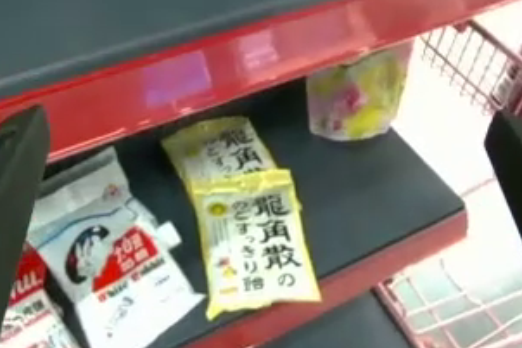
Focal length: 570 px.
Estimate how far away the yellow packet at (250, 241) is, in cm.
70.4
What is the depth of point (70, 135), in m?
0.312
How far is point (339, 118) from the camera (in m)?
0.813
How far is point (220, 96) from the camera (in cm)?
34.2
